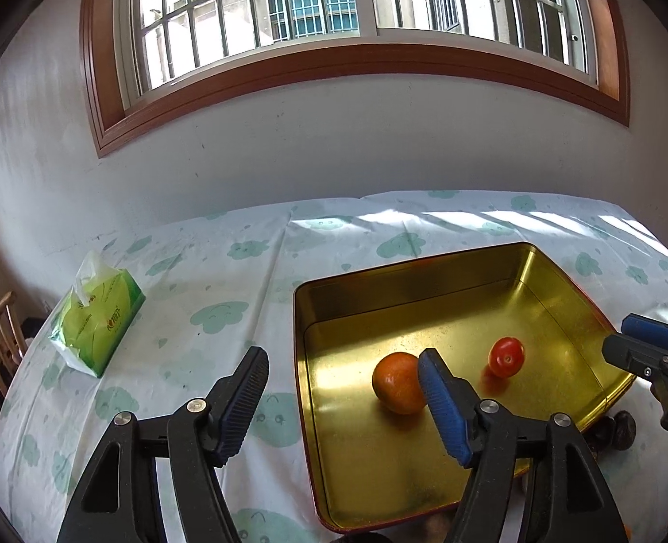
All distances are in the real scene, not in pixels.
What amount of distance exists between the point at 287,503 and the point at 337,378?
0.101m

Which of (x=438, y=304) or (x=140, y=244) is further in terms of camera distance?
(x=140, y=244)

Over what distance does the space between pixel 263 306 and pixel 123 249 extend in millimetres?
426

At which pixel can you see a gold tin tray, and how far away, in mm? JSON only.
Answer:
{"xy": [557, 290], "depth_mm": 188}

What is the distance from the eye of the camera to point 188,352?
229mm

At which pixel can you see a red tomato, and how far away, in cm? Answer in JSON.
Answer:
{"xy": [507, 357], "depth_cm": 15.7}

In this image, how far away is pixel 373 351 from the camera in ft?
0.692

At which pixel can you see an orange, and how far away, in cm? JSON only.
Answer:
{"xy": [396, 383], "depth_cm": 15.1}

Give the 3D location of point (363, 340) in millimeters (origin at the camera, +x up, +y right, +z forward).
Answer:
(-58, 24, 221)

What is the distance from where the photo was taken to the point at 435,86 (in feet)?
1.406

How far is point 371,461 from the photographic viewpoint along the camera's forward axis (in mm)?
141

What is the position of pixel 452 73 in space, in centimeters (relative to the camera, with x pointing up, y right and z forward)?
(39.7, 23.1, 39.9)

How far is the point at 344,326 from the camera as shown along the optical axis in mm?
235

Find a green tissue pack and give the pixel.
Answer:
(97, 319)

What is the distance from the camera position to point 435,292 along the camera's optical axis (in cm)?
24.4

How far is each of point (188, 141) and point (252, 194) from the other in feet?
0.693

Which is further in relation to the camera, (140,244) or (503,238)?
(140,244)

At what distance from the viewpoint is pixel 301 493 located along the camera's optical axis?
0.127 meters

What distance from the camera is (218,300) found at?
286 mm

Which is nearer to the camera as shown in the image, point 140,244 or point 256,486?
point 256,486

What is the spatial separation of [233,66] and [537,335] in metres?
0.687
